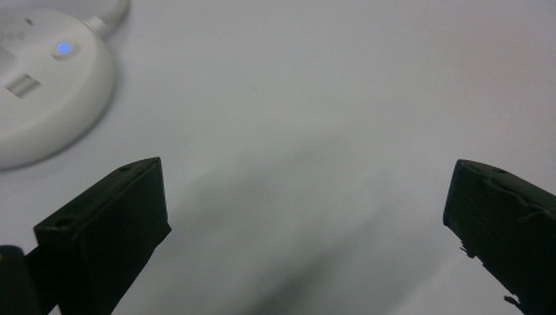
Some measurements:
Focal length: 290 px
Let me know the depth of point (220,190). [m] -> 0.167
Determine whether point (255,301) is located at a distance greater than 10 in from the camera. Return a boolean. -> False
